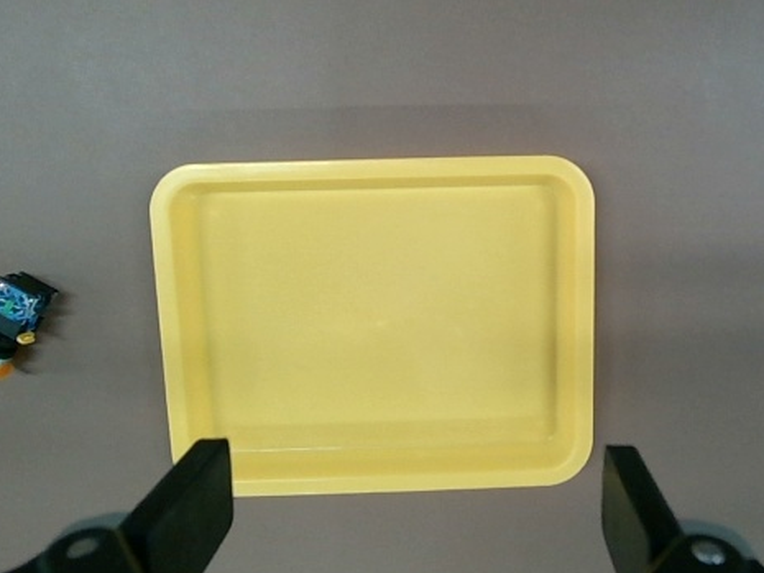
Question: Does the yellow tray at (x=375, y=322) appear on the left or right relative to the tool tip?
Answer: Left.

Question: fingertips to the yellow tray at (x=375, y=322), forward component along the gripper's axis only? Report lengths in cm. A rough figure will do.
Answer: 35 centimetres.

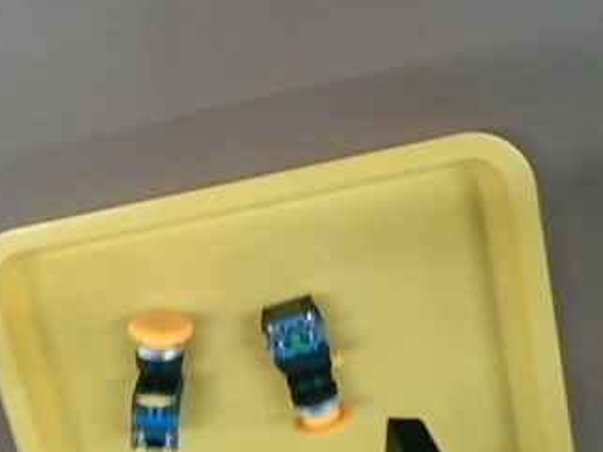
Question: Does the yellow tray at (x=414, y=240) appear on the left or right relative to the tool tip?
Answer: Right.

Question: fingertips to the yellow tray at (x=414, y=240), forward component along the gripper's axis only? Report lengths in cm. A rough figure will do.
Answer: 27 centimetres.

